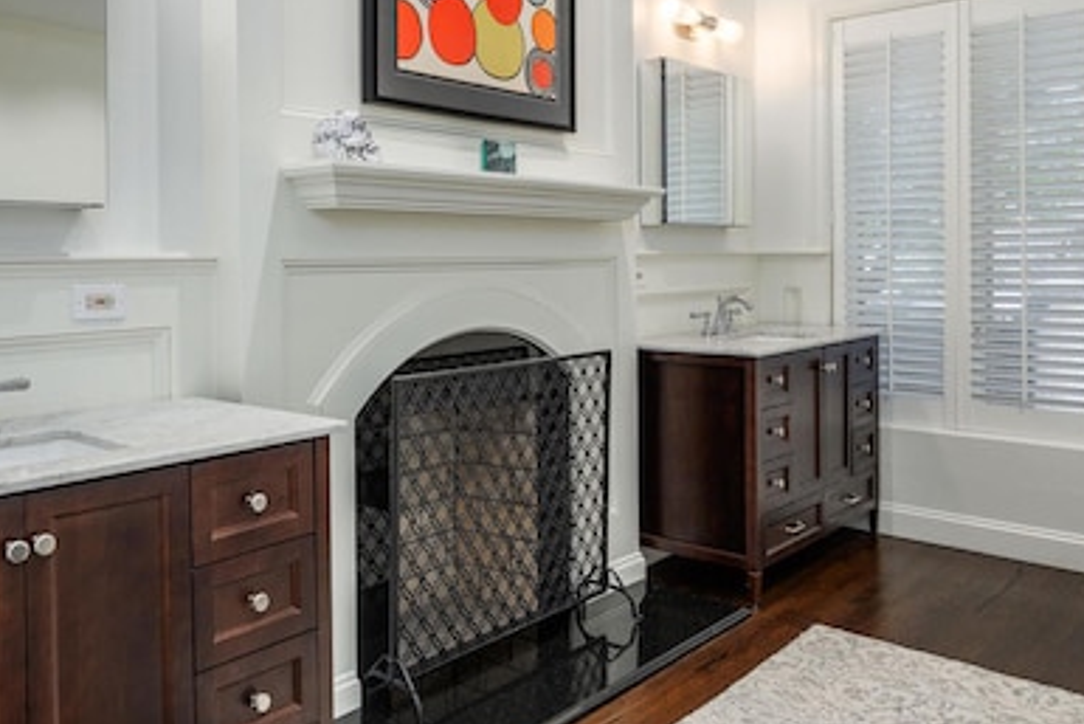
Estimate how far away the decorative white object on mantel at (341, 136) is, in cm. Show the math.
Opposite edges: (311, 147), (380, 147)
True size ≈ 18.3 cm
Apparent size = 380 - 311 = 69 px
Focal length ≈ 980 px
Distance = focal length * true size / apparent size = 980 * 18.3 / 69 = 259.9 cm
